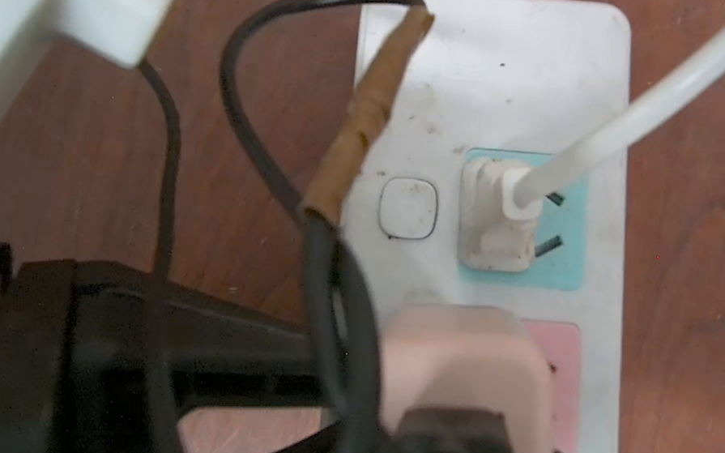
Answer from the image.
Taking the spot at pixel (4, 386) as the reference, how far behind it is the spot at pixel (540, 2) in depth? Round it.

Looks like 6 centimetres.

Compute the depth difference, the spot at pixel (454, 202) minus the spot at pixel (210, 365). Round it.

4 centimetres behind.

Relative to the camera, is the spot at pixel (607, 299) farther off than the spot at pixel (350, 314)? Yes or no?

Yes

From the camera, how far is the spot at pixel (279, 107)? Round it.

Somewhere near 19 centimetres.

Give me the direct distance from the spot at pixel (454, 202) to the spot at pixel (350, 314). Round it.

My estimate is 7 centimetres.

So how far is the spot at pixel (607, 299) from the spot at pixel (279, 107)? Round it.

Just about 12 centimetres.

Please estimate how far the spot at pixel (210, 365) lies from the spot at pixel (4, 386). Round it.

~3 centimetres

